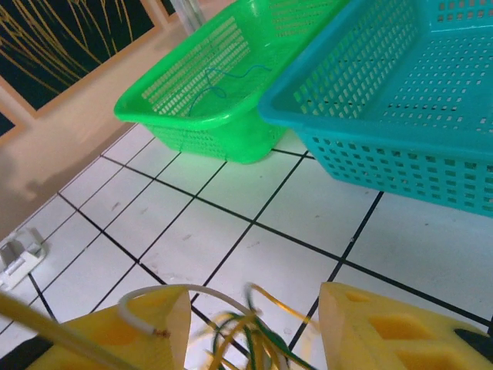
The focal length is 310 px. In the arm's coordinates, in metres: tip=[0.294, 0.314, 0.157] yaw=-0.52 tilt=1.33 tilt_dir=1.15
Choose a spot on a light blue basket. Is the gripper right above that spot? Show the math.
Light blue basket: pixel (387, 95)
Going straight down, the gripper lands: below the picture
Offset right in the picture ≈ 0.125 m
Offset up in the picture ≈ 0.288 m
Picture right, in the arm's axes = (cos(yaw), sin(yaw)) = (cos(-0.52), sin(-0.52)) = (0.868, -0.497)
Picture up, in the arm's axes = (-sin(yaw), cos(yaw)) = (0.497, 0.868)
Move = offset right * picture right + offset up * picture up = 0.125 * (0.868, -0.497) + 0.288 * (0.497, 0.868) = (0.252, 0.188) m
Target = tip + move = (0.294, 0.314) + (0.252, 0.188) = (0.546, 0.502) m
Length of the move = sqrt(0.252^2 + 0.188^2) = 0.314 m
Lined up (within 0.02 m)? 0.314 >= 0.02, so no
